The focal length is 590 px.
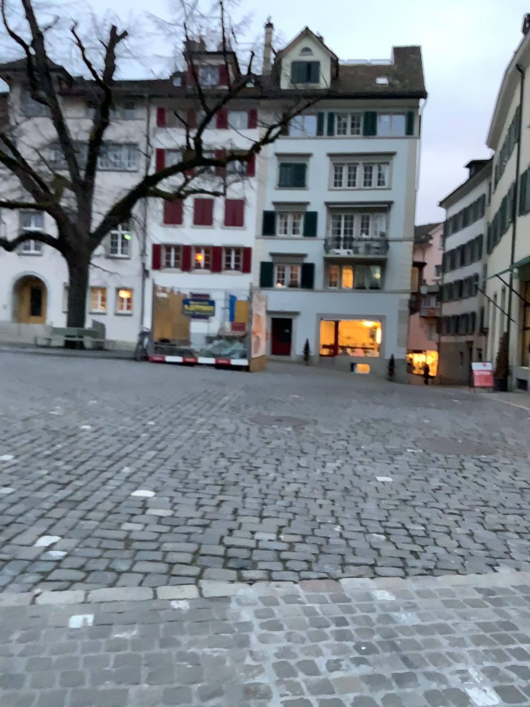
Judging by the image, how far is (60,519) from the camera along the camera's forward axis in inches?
145

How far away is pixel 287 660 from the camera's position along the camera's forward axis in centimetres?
222

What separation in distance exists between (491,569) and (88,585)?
213cm

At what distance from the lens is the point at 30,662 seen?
211cm

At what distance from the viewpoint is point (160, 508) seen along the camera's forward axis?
3.99 m

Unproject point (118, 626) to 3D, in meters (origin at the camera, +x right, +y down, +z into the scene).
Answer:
(-0.59, 1.14, 2.40)

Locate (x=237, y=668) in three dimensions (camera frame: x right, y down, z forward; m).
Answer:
(-0.10, 1.18, 2.16)

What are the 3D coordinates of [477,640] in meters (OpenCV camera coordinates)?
(0.88, 1.22, 2.44)

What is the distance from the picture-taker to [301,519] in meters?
3.94

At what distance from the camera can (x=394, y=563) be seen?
3258mm

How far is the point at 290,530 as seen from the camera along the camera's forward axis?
12.2 ft

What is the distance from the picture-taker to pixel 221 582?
9.50 feet

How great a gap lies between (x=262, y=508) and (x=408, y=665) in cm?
198

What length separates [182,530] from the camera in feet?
11.8
